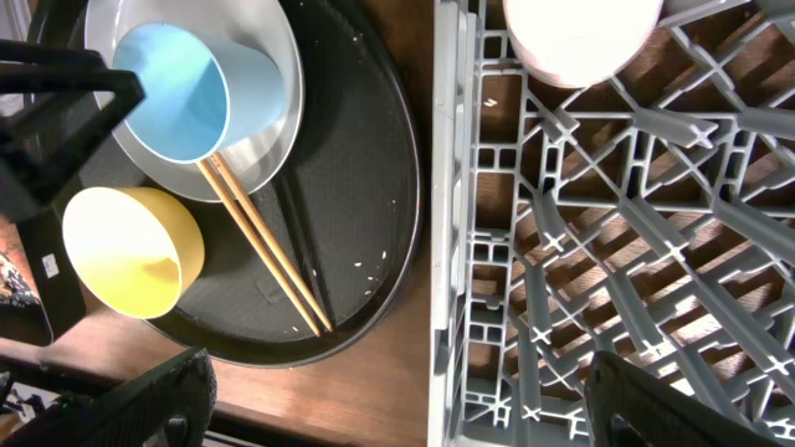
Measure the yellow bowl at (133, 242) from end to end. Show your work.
Real size ~ 12.1 cm
Edge pixels: (67, 253), (203, 253)
Apparent size = 203 - 67 = 136 px
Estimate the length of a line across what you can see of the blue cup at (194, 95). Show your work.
Real size ~ 7.5 cm
Edge pixels: (176, 161), (211, 37)
Apparent size = sqrt((211 - 176)**2 + (161 - 37)**2) = 129 px
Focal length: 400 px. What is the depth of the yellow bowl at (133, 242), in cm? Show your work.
Depth = focal length * real size / apparent size = 400 * 12.1 / 136 = 35.6 cm
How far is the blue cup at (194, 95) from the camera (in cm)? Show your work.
Depth = focal length * real size / apparent size = 400 * 7.5 / 129 = 23.3 cm
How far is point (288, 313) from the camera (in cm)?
37.1
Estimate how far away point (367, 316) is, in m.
0.33
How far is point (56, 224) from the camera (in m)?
0.41
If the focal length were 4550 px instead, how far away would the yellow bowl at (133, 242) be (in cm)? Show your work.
Depth = focal length * real size / apparent size = 4550 * 12.1 / 136 = 404.8 cm
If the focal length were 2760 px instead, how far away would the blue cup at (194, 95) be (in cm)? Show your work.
Depth = focal length * real size / apparent size = 2760 * 7.5 / 129 = 160.5 cm
